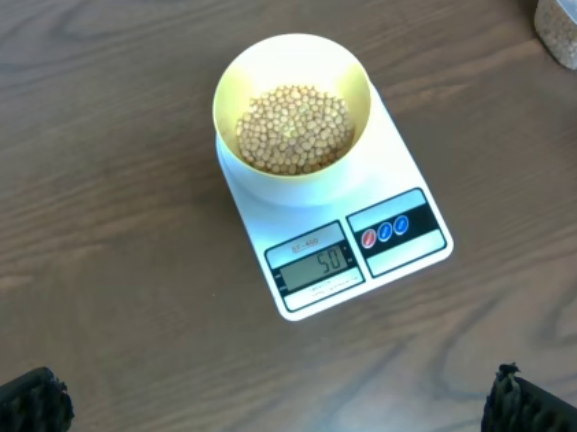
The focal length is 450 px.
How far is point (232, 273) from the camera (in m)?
0.384
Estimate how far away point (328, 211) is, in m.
0.367
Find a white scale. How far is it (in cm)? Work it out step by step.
Location: (336, 248)
Opposite edges: (249, 235), (417, 166)
Size in the image = sqrt((417 - 249)**2 + (235 - 166)**2) = 182 px
Physical size ~ 15.2 cm
Depth = focal length * physical size / size in the image = 450 * 15.2 / 182 = 37.6 cm
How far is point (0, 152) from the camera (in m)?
0.437
